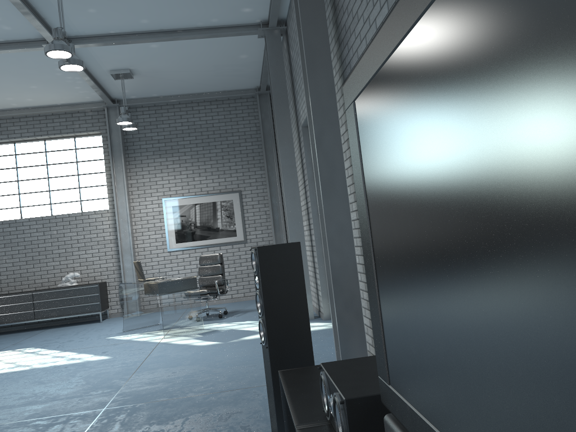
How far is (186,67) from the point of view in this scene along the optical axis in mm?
8016

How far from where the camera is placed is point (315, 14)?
381 cm

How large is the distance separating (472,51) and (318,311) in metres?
6.32

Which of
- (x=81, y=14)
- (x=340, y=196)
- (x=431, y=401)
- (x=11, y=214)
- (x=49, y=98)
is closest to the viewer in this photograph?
(x=431, y=401)

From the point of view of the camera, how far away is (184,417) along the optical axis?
322 centimetres

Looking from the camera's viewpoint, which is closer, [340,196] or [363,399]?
[363,399]

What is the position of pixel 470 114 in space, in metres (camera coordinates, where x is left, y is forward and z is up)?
(-0.21, 0.58, 0.12)

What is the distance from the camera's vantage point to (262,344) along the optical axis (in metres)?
2.68

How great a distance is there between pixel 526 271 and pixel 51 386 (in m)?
4.85

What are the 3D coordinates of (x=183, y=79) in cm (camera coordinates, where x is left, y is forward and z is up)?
(179, 858, 235)

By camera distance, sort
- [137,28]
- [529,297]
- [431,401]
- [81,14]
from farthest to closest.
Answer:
[137,28]
[81,14]
[431,401]
[529,297]

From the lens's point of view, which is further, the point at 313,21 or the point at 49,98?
the point at 49,98

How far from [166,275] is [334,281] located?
247 inches

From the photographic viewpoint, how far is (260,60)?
26.6 ft

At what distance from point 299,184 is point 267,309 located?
4708 millimetres

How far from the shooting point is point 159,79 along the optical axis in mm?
8408

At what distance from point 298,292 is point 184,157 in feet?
24.0

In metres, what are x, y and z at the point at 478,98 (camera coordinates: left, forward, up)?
(-0.21, 0.56, 0.13)

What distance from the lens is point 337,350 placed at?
3.89 metres

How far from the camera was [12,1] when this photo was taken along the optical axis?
5248 mm

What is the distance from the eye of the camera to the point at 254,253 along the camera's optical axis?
8.69ft

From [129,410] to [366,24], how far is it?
3067mm

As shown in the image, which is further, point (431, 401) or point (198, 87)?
point (198, 87)
